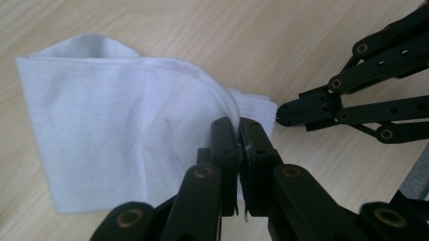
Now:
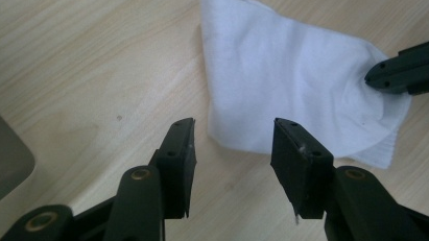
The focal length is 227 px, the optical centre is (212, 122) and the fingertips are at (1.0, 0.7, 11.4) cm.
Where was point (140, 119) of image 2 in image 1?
[19, 187]
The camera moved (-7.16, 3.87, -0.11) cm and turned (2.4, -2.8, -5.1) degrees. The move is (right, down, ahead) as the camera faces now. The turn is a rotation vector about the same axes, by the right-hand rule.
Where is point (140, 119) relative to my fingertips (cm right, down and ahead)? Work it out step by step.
In image 1: (19, 187)
Lens distortion: small
Corrected for the turn = (19, 187) rotated by (-2.4, 2.8, 5.1) degrees = (30, 178)
Shift in x = 30 - 140 = -110 px
Pixels from centre = 30 - 212 = -182 px
Depth = (focal length * move right - pixels from centre * move ahead) / shift = (227 * (-7.16) - (-182) * (-0.11)) / (-110) = (-1625.32 - 20.02) / (-110) = -1645.34 / (-110) = 15.0 cm
Right of the camera = (x - centre x) * depth / focal length = (140 - 212) * 15.0 / 227 = -4.8 cm
Down from the camera = (y - centre y) * depth / focal length = (119 - 122) * 15.0 / 227 = -0.2 cm
Offset = (right, down, depth) - fingertips = (-4.8, -0.2, 15.0) - (1.0, 0.7, 11.4) = (-5.8, -0.9, 3.6) cm
Is that point where the fingertips would close? no
